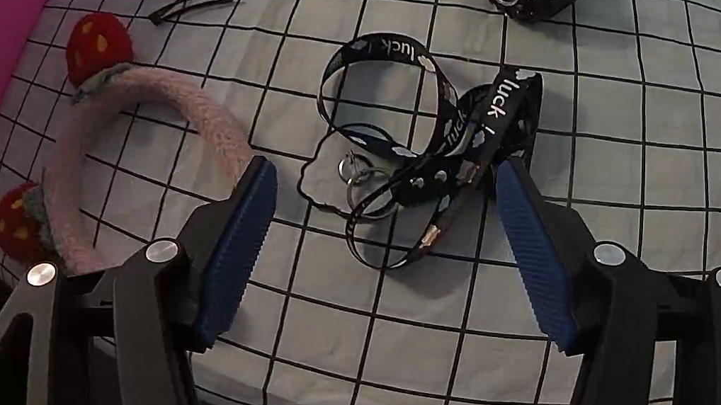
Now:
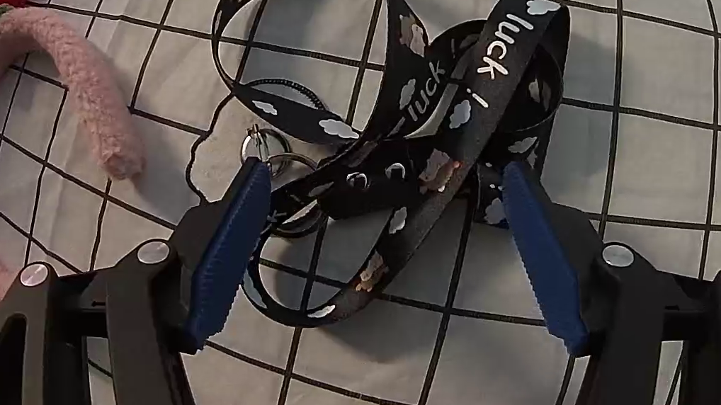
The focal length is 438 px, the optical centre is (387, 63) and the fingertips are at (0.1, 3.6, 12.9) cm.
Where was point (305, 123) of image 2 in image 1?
[383, 149]
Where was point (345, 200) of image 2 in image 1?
[409, 194]
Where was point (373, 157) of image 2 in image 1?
[426, 168]
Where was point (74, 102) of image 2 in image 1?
[211, 139]
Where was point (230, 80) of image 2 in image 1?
[331, 123]
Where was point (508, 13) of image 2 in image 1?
[504, 79]
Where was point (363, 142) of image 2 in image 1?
[422, 159]
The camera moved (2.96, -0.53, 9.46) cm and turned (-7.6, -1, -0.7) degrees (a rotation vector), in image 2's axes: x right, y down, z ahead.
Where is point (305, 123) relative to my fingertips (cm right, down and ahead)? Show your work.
Same point in image 1: (383, 149)
Lens distortion: small
With the camera's turn undone = (383, 149) rotated by (7.6, 1, 0.7) degrees = (390, 90)
Disparity in x = 390 - 305 = 85 px
Pixels from centre = 390 - 387 = 3 px
Depth = (focal length * move right - pixels from centre * move ahead) / disparity = (438 * 2.96 - 3 * 9.46) / 85 = (1296.48 - 28.38) / 85 = 1268.1 / 85 = 14.9 cm
Right of the camera = (x - centre x) * depth / focal length = (305 - 387) * 14.9 / 438 = -2.8 cm
Down from the camera = (y - centre y) * depth / focal length = (123 - 63) * 14.9 / 438 = 2.0 cm
Offset = (right, down, depth) - fingertips = (-2.8, 2.0, 14.9) - (0.1, 3.6, 12.9) = (-2.9, -1.6, 2.0) cm
Is that point where the fingertips would close? no
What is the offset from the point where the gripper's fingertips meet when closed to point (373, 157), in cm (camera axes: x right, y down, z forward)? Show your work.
Same point in image 1: (426, 168)
Lens distortion: small
With the camera's turn undone = (426, 168) rotated by (7.6, 1, 0.7) degrees = (432, 109)
Disparity in x = 432 - 373 = 59 px
Pixels from centre = 432 - 387 = 45 px
Depth = (focal length * move right - pixels from centre * move ahead) / disparity = (438 * 2.96 - 45 * 9.46) / 59 = (1296.48 - 425.7) / 59 = 870.78 / 59 = 14.8 cm
Right of the camera = (x - centre x) * depth / focal length = (373 - 387) * 14.8 / 438 = -0.5 cm
Down from the camera = (y - centre y) * depth / focal length = (157 - 63) * 14.8 / 438 = 3.2 cm
Offset = (right, down, depth) - fingertips = (-0.5, 3.2, 14.8) - (0.1, 3.6, 12.9) = (-0.6, -0.4, 1.9) cm
Is that point where the fingertips would close? no
